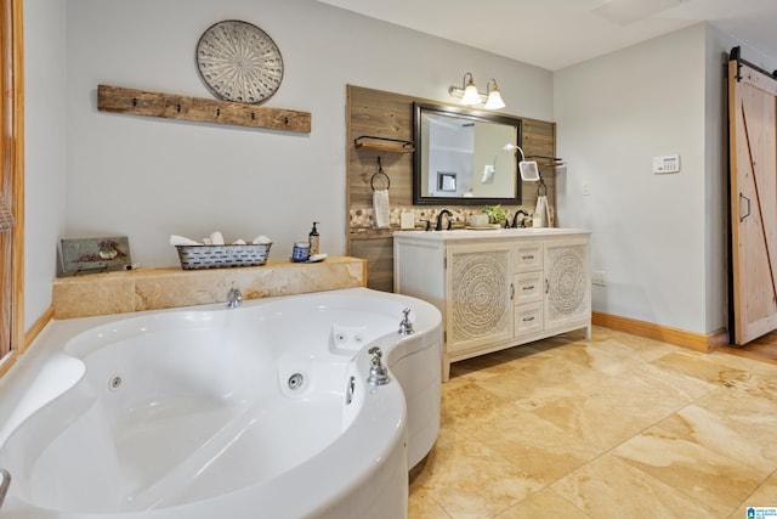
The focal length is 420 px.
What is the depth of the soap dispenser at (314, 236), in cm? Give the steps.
Opposite edges: (313, 222), (314, 255)
Real size ≈ 19.9 cm
Size in the image = sqrt((314 - 313)^2 + (255 - 222)^2) = 33 px
Distance from the camera = focal length * real size / size in the image = 420 * 19.9 / 33 = 253.3 cm
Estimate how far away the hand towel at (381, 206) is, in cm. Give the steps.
Opposite edges: (380, 189), (382, 228)
Real size ≈ 26.0 cm
Size in the image = sqrt((382 - 380)^2 + (228 - 189)^2) = 39 px
Distance from the camera = focal length * real size / size in the image = 420 * 26.0 / 39 = 280.0 cm
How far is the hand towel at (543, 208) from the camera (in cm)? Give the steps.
Opposite edges: (540, 194), (542, 227)
Real size ≈ 29.3 cm
Size in the image = sqrt((542 - 540)^2 + (227 - 194)^2) = 33 px
Distance from the camera = focal length * real size / size in the image = 420 * 29.3 / 33 = 372.9 cm
